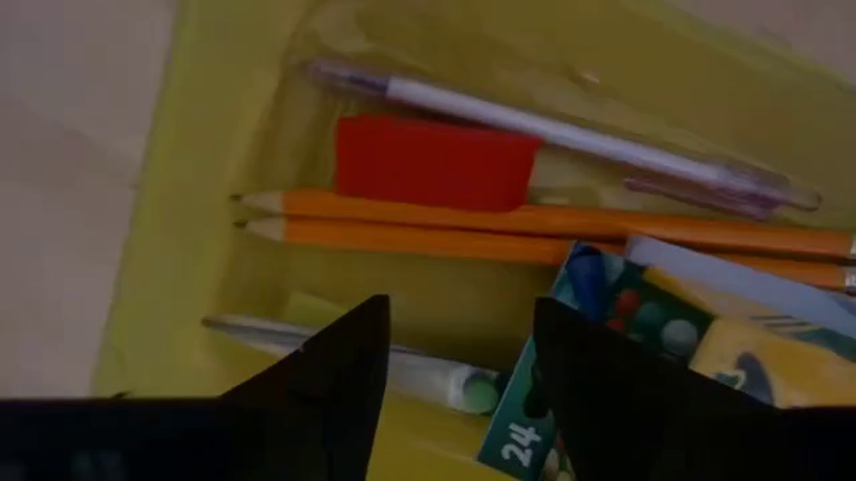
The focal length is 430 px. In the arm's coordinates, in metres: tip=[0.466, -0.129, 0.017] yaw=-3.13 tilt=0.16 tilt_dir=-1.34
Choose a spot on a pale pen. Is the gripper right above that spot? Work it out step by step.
Pale pen: pixel (562, 134)
Going straight down, the gripper lands at: (468, 302)
Gap right in the image ≈ 0.023 m
Gap up in the image ≈ 0.046 m
Image right, in the arm's axes = (cos(yaw), sin(yaw)) = (cos(-3.13), sin(-3.13)) = (-1.000, -0.012)
Image up, in the arm's axes = (-sin(yaw), cos(yaw)) = (0.012, -1.000)
Move = gap right · image right + gap up · image up = 0.023 · (-1.000, -0.012) + 0.046 · (0.012, -1.000) = (-0.022, -0.046) m
Goal = tip + move = (0.466, -0.129) + (-0.022, -0.046) = (0.444, -0.175) m
Distance to move = √((-0.022)² + (-0.046)²) = 0.051 m
Lined up (within 0.02 m)? 0.051 ≥ 0.02, so no
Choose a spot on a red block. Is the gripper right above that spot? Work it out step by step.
Red block: pixel (435, 163)
Going straight down, the gripper lands at: (468, 302)
Gap right in the image ≈ -0.009 m
Gap up in the image ≈ 0.039 m
Image right, in the arm's axes = (cos(yaw), sin(yaw)) = (cos(-3.13), sin(-3.13)) = (-1.000, -0.012)
Image up, in the arm's axes = (-sin(yaw), cos(yaw)) = (0.012, -1.000)
Move = gap right · image right + gap up · image up = -0.009 · (-1.000, -0.012) + 0.039 · (0.012, -1.000) = (0.009, -0.039) m
Goal = tip + move = (0.466, -0.129) + (0.009, -0.039) = (0.475, -0.168) m
Distance to move = √(0.009² + (-0.039)²) = 0.040 m
Lined up (within 0.02 m)? 0.040 ≥ 0.02, so no
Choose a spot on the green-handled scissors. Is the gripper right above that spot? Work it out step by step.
Green-handled scissors: pixel (416, 381)
Going straight down, the gripper lands at: (468, 302)
Gap right in the image ≈ -0.014 m
Gap up in the image ≈ -0.020 m
Image right, in the arm's axes = (cos(yaw), sin(yaw)) = (cos(-3.13), sin(-3.13)) = (-1.000, -0.012)
Image up, in the arm's axes = (-sin(yaw), cos(yaw)) = (0.012, -1.000)
Move = gap right · image right + gap up · image up = -0.014 · (-1.000, -0.012) + (-0.020) · (0.012, -1.000) = (0.014, 0.020) m
Goal = tip + move = (0.466, -0.129) + (0.014, 0.020) = (0.480, -0.109) m
Distance to move = √(0.014² + 0.020²) = 0.024 m
Lined up (within 0.02 m)? 0.024 ≥ 0.02, so no
